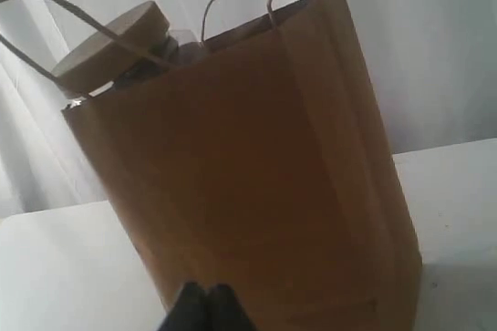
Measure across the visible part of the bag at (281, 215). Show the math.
Real size: about 22.5 cm
Edge pixels: (151, 274), (393, 165)
Apparent size = sqrt((393 - 151)^2 + (274 - 165)^2) = 265 px
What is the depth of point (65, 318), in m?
0.633
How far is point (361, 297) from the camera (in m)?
0.322
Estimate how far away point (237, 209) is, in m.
0.311
